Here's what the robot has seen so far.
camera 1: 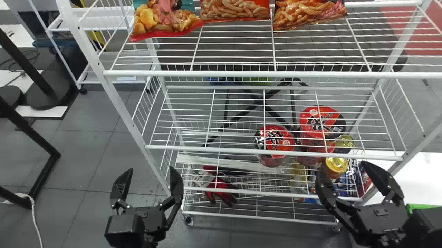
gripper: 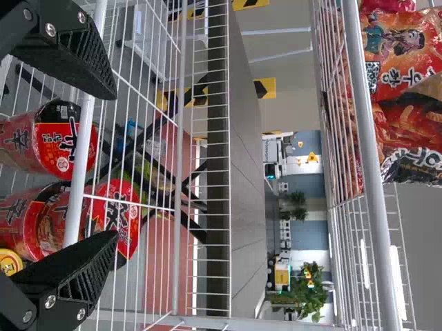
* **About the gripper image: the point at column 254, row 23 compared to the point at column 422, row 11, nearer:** the point at column 422, row 11
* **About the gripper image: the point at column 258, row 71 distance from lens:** 1.65 meters
